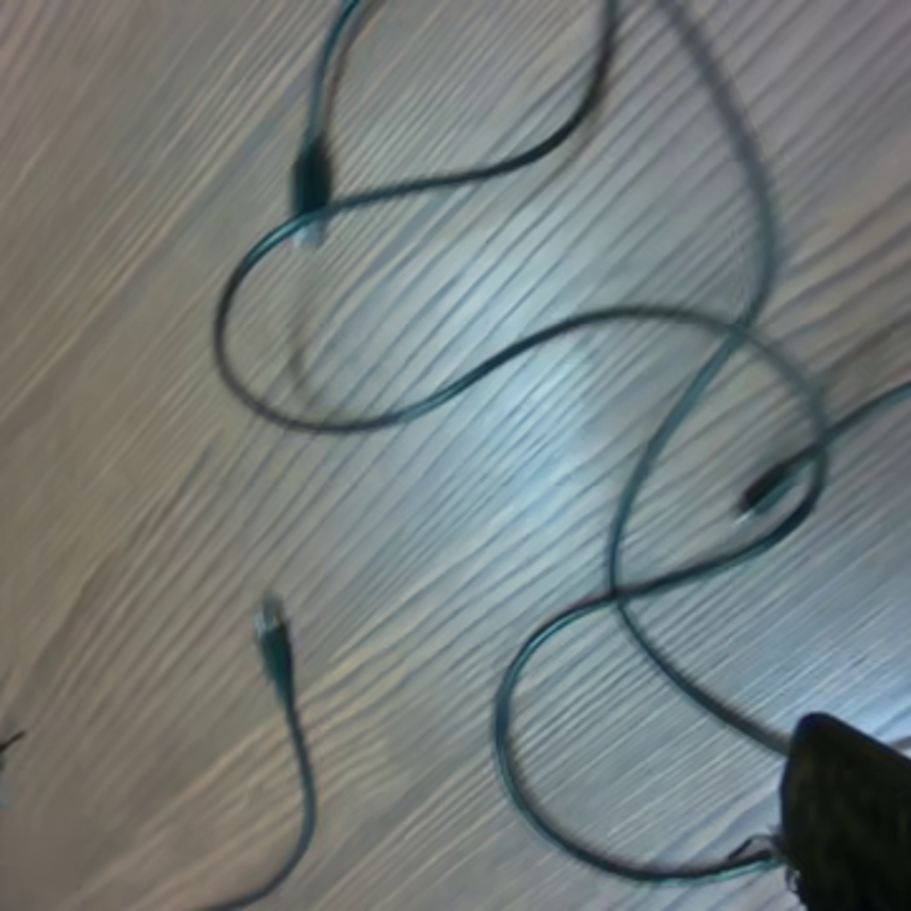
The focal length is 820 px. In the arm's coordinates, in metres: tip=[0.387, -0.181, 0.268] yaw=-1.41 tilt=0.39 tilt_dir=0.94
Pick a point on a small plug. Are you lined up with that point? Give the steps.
Small plug: pixel (312, 168)
Spot straight below the gripper: (579, 440)
Error right in the picture ≈ -0.124 m
Error up in the picture ≈ 0.120 m
Picture right, in the arm's axes = (cos(yaw), sin(yaw)) = (cos(-1.41), sin(-1.41)) = (0.160, -0.987)
Picture up, in the arm's axes = (-sin(yaw), cos(yaw)) = (0.987, 0.160)
Move = error right × picture right + error up × picture up = -0.124 × (0.160, -0.987) + 0.120 × (0.987, 0.160) = (0.099, 0.142) m
Target = tip + move = (0.387, -0.181) + (0.099, 0.142) = (0.486, -0.039) m
Length of the move = √(0.099² + 0.142²) = 0.173 m
Lined up (within 0.02 m)? 0.173 ≥ 0.02, so no
